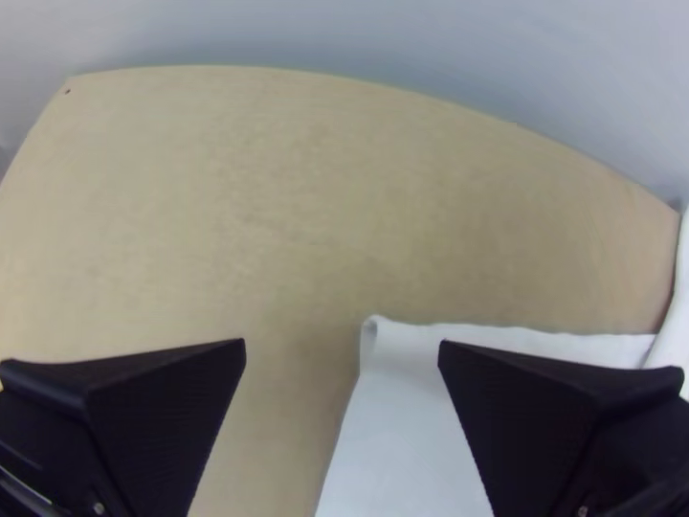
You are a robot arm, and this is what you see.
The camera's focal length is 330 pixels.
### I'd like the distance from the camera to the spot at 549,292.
About 0.187 m.

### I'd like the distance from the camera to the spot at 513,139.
About 0.232 m.

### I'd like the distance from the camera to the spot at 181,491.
About 0.059 m.

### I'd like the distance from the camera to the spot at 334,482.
About 0.139 m.

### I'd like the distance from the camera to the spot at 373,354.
About 0.165 m.

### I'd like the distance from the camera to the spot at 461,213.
About 0.200 m.

